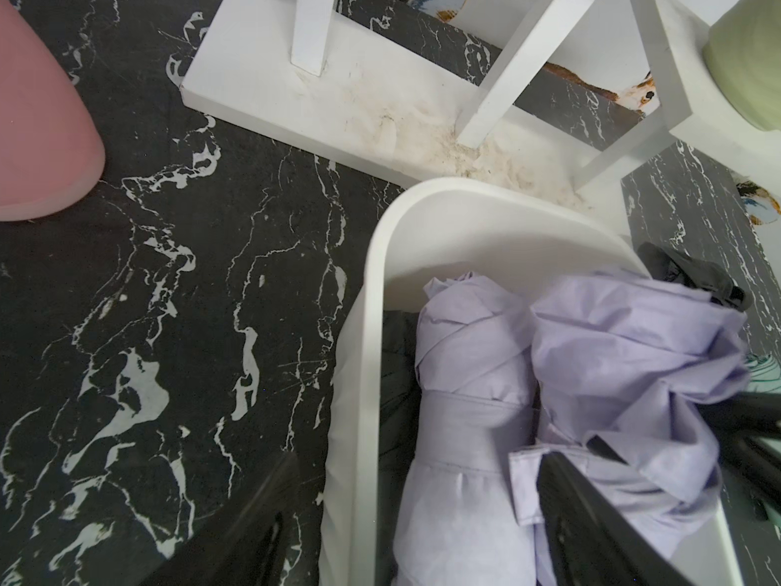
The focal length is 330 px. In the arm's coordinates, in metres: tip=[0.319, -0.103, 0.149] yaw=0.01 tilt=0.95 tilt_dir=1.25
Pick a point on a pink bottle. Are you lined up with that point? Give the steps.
Pink bottle: at (28, 146)
Spot straight below the gripper: (330, 452)
Error right in the picture ≈ -0.164 m
Error up in the picture ≈ 0.126 m
Picture right, in the arm's axes = (cos(yaw), sin(yaw)) = (cos(0.01), sin(0.01)) = (1.000, 0.010)
Picture up, in the arm's axes = (-sin(yaw), cos(yaw)) = (-0.010, 1.000)
Move = error right × picture right + error up × picture up = -0.164 × (1.000, 0.010) + 0.126 × (-0.010, 1.000) = (-0.165, 0.124) m
Goal = tip + move = (0.319, -0.103) + (-0.165, 0.124) = (0.154, 0.021) m
Distance to move = √((-0.165)² + 0.124²) = 0.206 m
Lined up (within 0.02 m)? 0.206 ≥ 0.02, so no
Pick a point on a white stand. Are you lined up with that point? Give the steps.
White stand: at (557, 11)
Spot straight below the gripper: (330, 452)
Error right in the picture ≈ 0.097 m
Error up in the picture ≈ 0.251 m
Picture right, in the arm's axes = (cos(yaw), sin(yaw)) = (cos(0.01), sin(0.01)) = (1.000, 0.010)
Picture up, in the arm's axes = (-sin(yaw), cos(yaw)) = (-0.010, 1.000)
Move = error right × picture right + error up × picture up = 0.097 × (1.000, 0.010) + 0.251 × (-0.010, 1.000) = (0.094, 0.252) m
Goal = tip + move = (0.319, -0.103) + (0.094, 0.252) = (0.413, 0.149) m
Distance to move = √(0.094² + 0.252²) = 0.269 m
Lined up (within 0.02 m)? 0.269 ≥ 0.02, so no
